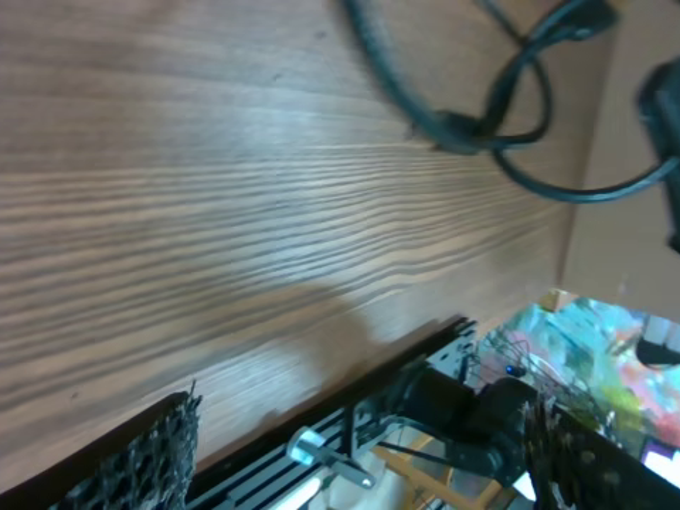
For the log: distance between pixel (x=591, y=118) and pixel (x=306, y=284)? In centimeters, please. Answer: ~63.3 centimeters
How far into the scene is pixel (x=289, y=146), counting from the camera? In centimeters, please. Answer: ~31.5 centimeters
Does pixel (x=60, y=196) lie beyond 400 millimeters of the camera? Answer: nope
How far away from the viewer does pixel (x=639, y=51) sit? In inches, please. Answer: ~27.9 inches
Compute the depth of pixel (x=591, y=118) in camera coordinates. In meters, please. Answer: ~0.738 meters
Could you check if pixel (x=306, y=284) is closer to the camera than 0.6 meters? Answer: yep
